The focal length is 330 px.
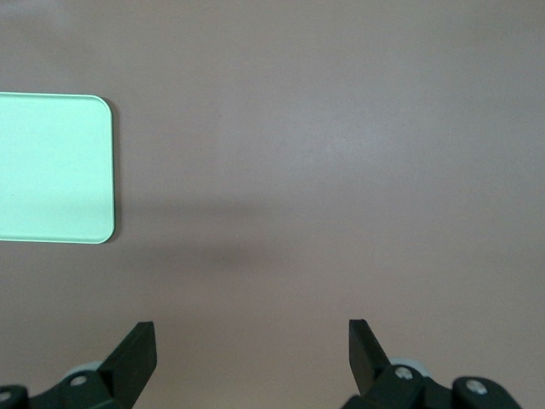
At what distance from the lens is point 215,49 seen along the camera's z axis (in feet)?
1.865

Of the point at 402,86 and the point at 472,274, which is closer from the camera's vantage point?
the point at 402,86

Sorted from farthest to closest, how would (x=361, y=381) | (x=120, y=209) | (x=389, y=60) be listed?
(x=120, y=209) → (x=389, y=60) → (x=361, y=381)

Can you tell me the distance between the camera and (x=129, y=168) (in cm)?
59.6

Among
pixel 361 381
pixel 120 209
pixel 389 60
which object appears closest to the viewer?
pixel 361 381

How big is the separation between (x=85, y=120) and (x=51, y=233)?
22.1 centimetres

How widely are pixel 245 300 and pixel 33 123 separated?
501mm

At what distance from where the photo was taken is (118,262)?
0.618 m

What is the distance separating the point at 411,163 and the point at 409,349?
0.357m

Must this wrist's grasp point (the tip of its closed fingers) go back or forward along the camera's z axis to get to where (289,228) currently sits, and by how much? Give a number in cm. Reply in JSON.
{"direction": "forward", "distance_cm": 44.1}

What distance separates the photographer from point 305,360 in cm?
63.6

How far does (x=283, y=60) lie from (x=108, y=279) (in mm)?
516

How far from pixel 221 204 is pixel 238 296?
0.177 metres

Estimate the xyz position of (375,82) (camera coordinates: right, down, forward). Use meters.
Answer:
(0.176, -0.215, 0.571)

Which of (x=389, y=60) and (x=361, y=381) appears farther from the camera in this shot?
(x=389, y=60)

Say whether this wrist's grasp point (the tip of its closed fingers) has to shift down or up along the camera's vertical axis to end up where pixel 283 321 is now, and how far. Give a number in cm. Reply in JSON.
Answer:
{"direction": "down", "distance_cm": 16.1}

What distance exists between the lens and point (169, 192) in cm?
60.0

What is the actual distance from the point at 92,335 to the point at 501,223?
804mm

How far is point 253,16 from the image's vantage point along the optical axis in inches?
22.07

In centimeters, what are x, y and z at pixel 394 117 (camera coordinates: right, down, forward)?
(21.1, -15.6, 57.8)

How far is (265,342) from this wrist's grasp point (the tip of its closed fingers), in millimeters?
512

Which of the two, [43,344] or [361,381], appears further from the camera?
[43,344]

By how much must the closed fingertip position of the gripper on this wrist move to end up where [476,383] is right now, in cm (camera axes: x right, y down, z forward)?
(7.0, -0.8, -6.9)

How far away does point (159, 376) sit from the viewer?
0.646 m

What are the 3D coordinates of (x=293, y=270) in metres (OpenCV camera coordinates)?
(0.035, 0.120, 0.615)

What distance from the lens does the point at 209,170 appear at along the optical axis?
23.41 inches

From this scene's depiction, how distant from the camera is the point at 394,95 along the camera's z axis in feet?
1.880
